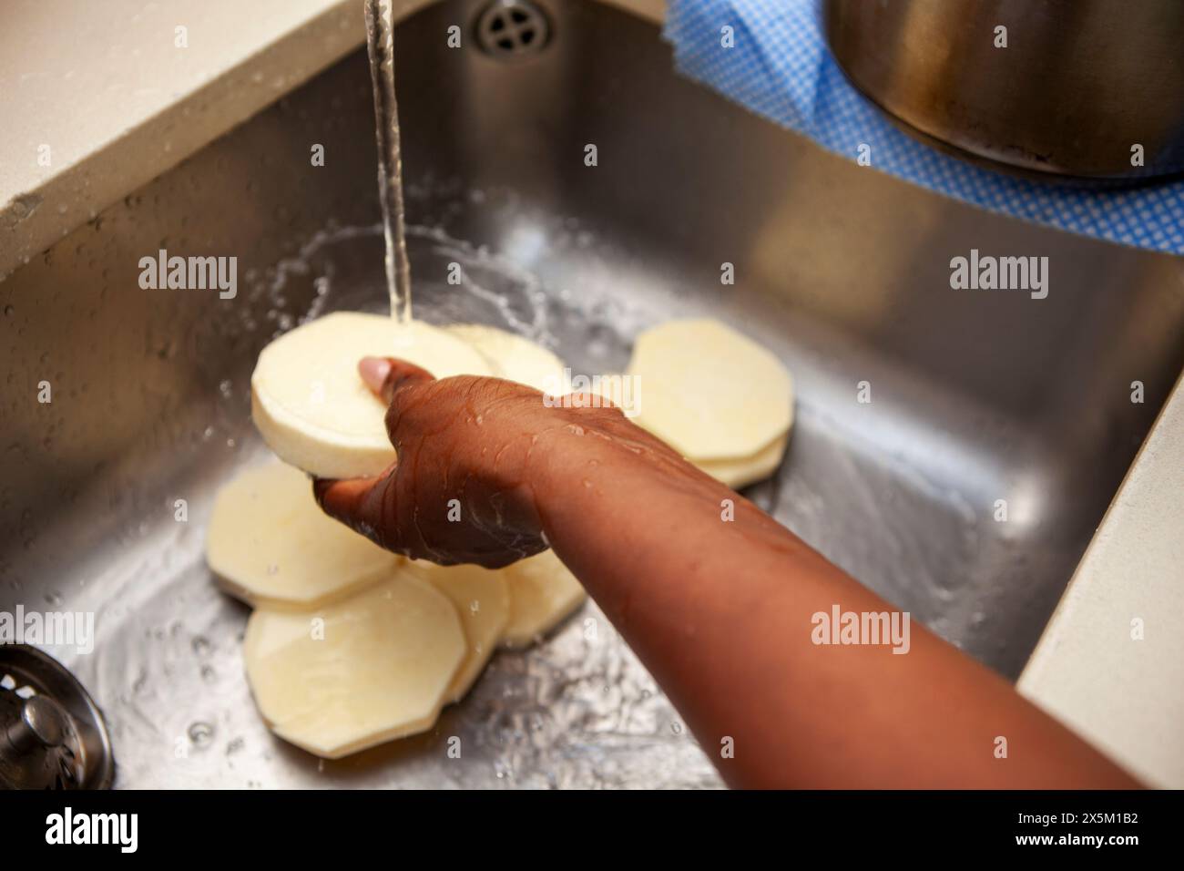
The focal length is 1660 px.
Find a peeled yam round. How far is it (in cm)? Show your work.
Pixel: (334, 390)
Edges: (260, 433), (453, 335)
Size in pixels = √((453 - 260)² + (433 - 335)²) = 216 px
True size ≈ 9.0 cm
Distance = focal length · true size / size in pixels = 1660 · 9.0 / 216 = 69.2 cm
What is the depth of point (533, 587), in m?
0.797
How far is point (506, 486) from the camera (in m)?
0.581
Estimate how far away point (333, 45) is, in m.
0.800
